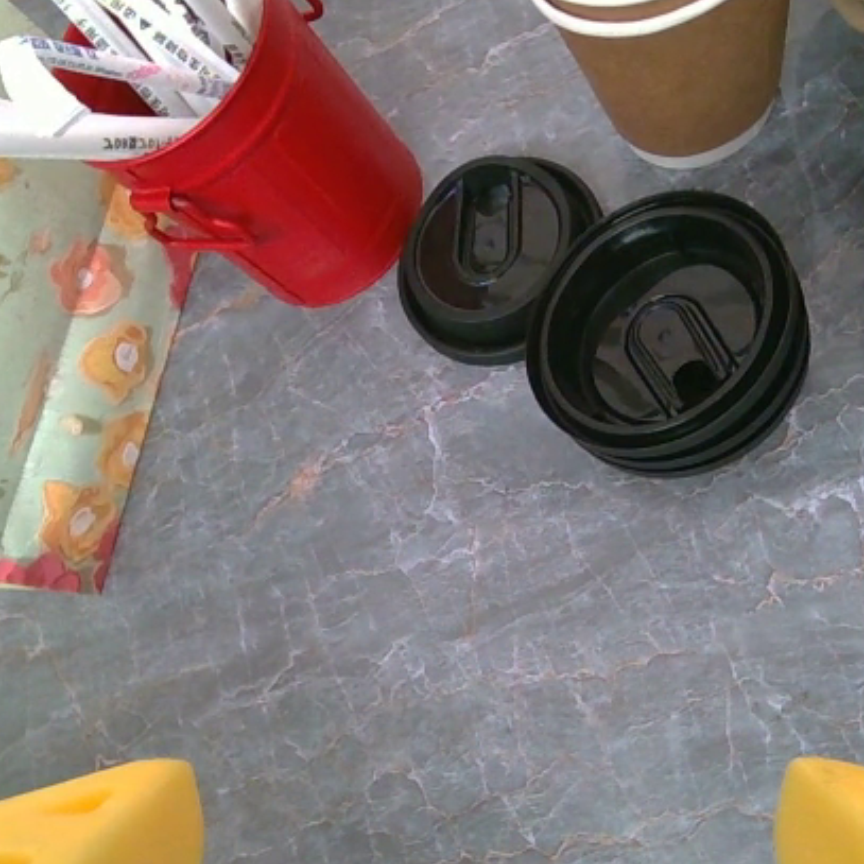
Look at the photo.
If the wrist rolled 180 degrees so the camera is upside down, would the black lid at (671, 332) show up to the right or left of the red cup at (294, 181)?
left
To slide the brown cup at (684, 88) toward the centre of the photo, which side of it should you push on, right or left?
right
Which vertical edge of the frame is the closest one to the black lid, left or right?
right
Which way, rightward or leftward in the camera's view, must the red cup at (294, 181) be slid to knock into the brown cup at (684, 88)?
rightward
